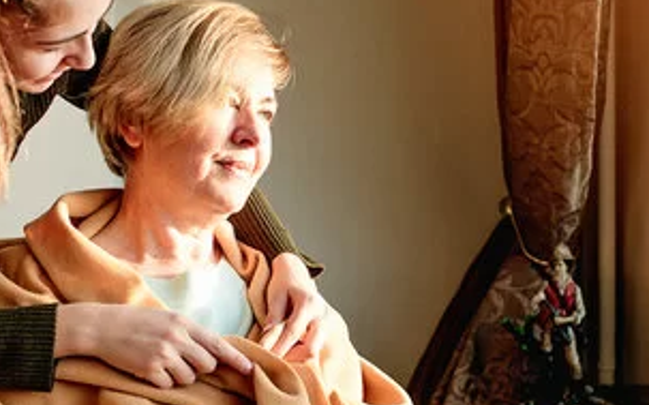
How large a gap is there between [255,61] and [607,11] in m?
1.02

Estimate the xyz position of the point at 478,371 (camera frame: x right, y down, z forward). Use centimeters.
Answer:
(34, 38, 240)

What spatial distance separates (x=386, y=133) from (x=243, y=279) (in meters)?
1.55

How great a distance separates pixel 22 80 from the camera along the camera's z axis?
3.83ft

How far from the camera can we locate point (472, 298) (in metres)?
2.52

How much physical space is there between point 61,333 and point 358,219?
5.90 ft

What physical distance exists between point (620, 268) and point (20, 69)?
5.24ft

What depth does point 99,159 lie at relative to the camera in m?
2.81

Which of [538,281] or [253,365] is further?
[538,281]

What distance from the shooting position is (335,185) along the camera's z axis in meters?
2.99

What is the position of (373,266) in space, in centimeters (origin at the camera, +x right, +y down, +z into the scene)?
(13, 18, 297)

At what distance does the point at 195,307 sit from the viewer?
1.41 meters

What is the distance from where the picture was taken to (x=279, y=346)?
4.42 ft

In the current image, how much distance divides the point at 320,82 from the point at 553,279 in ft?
3.52

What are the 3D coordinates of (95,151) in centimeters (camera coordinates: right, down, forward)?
(-59, -13, 281)

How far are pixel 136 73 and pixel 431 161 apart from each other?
1.66 metres

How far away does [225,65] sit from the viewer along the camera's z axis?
138cm

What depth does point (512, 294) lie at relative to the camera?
243 cm

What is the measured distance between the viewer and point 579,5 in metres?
2.12

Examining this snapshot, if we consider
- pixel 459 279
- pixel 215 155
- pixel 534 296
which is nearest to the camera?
pixel 215 155

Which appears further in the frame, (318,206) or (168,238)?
(318,206)

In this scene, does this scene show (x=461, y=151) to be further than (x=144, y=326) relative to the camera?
Yes

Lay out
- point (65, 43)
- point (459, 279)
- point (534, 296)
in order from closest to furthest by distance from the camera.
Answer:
point (65, 43), point (534, 296), point (459, 279)
